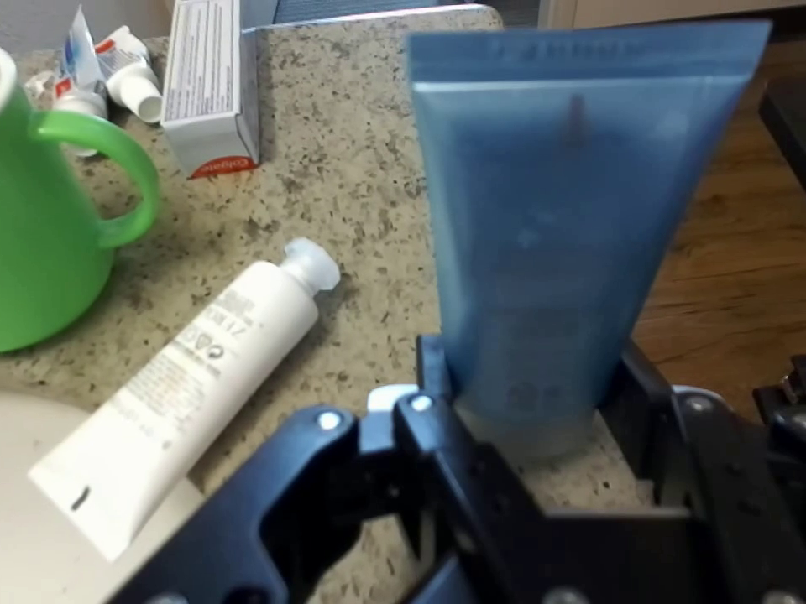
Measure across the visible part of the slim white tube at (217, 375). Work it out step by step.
True size ~ 11.3 cm
Endpoints: (68, 519), (335, 264)
Apparent size = sqrt((335 - 68)**2 + (519 - 264)**2) = 369 px
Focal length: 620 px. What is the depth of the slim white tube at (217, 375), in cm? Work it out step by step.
Distance from the camera = focal length * true size / apparent size = 620 * 11.3 / 369 = 19.0 cm
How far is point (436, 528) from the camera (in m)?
0.10
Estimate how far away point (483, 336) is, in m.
0.14
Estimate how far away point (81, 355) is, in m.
0.23
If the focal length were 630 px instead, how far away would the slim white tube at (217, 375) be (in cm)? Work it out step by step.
Distance from the camera = focal length * true size / apparent size = 630 * 11.3 / 369 = 19.3 cm
